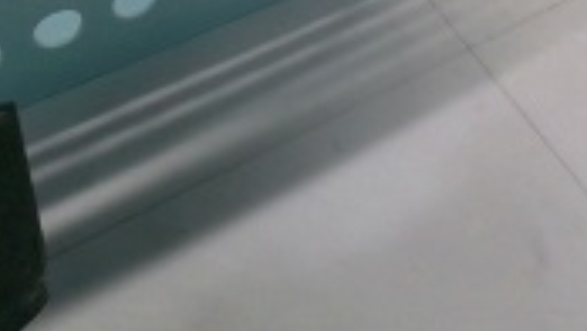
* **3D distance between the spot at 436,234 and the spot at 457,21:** 0.056 meters
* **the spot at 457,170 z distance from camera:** 0.154 meters
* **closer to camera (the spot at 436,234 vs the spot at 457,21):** The spot at 436,234
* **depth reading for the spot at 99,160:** 0.147 meters
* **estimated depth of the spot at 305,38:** 0.166 meters
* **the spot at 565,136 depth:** 0.161 meters
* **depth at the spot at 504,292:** 0.142 meters
